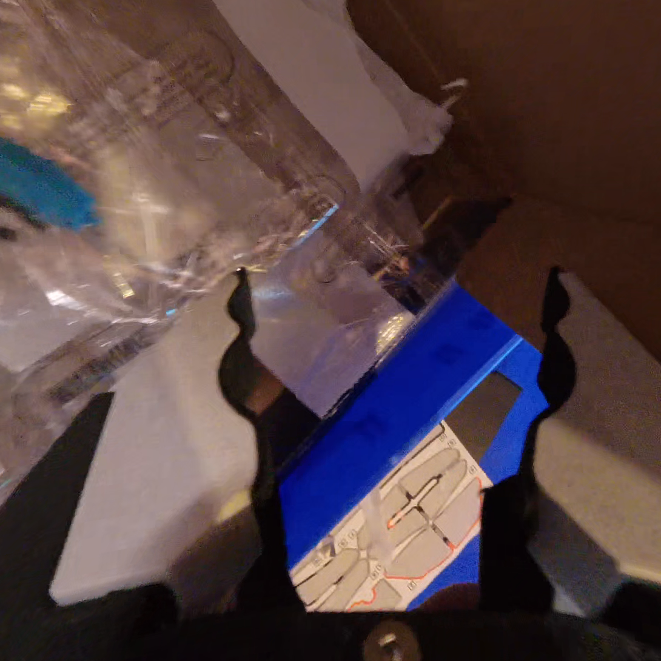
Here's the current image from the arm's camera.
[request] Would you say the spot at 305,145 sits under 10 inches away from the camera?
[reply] yes
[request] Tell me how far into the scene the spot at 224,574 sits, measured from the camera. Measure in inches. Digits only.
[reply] 2.8
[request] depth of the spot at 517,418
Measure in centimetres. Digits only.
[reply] 30.6
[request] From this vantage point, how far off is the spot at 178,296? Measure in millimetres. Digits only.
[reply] 181
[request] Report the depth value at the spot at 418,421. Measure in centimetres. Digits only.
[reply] 17.7
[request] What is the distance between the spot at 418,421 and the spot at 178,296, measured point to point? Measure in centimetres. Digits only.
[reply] 9.6
